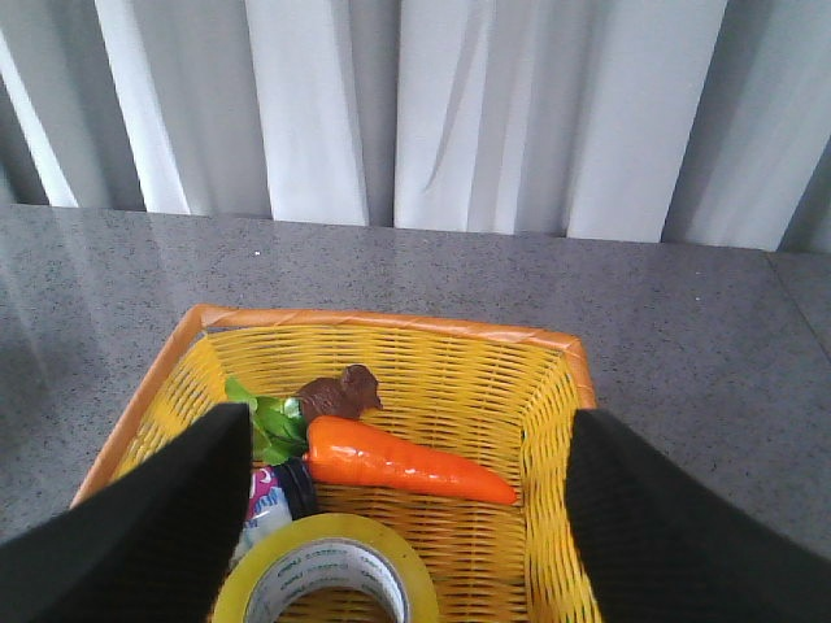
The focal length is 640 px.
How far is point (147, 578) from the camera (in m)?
0.071
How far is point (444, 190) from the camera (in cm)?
63.9
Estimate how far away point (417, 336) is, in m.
0.465
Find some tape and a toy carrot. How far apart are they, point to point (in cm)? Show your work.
Tape: at (330, 550), depth ≈ 34.8 cm
Toy carrot: at (351, 453), depth ≈ 39.2 cm
Offset across the image ≈ 4.2 cm
Depth offset = 39.2 - 34.8 = 4.4 cm
Distance = √(offset across the image² + depth offset²) = √(4.2² + 4.4²) = 6.1 cm
